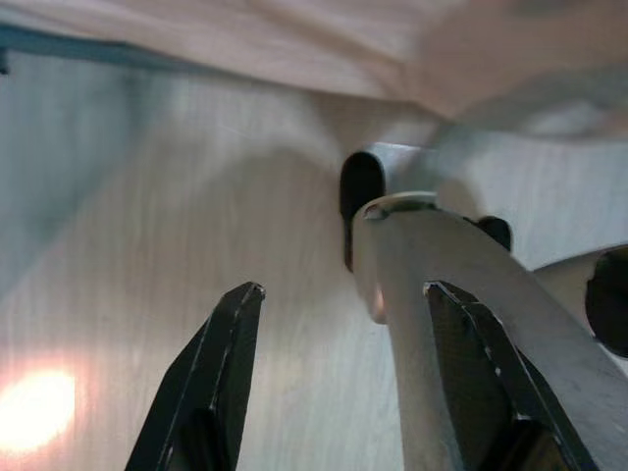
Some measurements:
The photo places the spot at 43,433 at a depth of 64 cm.
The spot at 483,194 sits 61 cm from the camera.
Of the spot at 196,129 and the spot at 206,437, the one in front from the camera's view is the spot at 206,437.
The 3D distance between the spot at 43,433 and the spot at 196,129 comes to 55 cm.
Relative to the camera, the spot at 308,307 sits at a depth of 62 cm.
